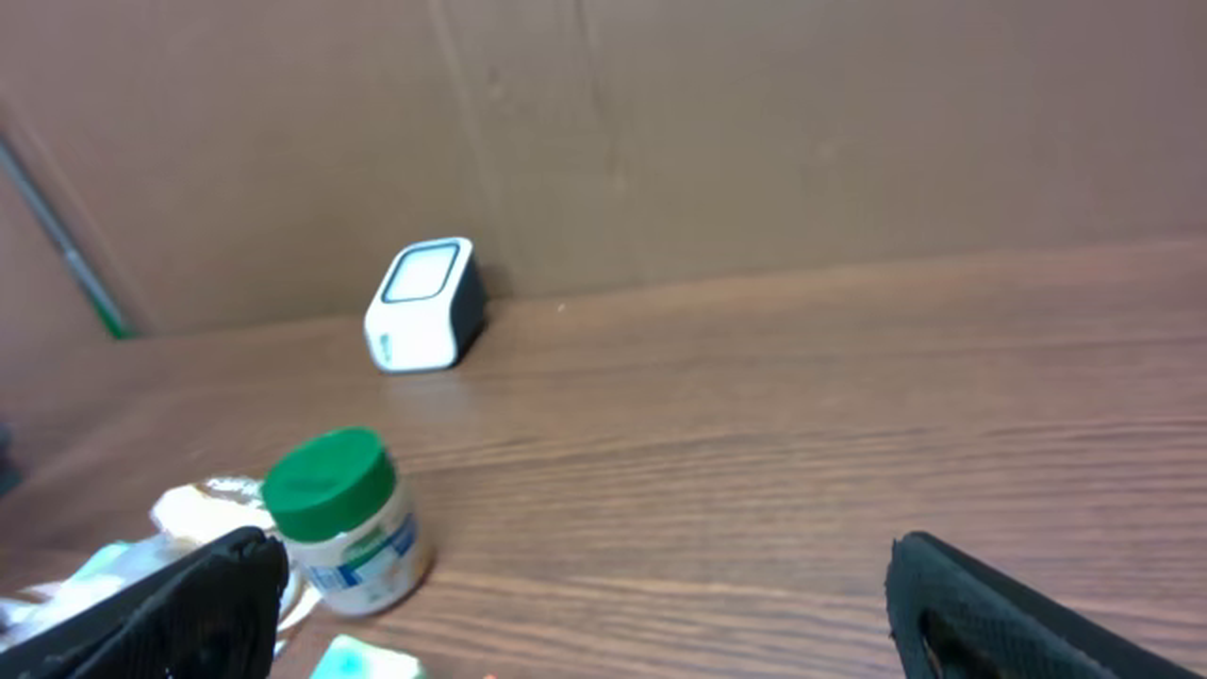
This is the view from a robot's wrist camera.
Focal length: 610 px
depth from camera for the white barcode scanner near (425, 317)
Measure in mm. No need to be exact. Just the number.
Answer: 558
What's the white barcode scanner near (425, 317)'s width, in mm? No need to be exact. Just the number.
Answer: 112
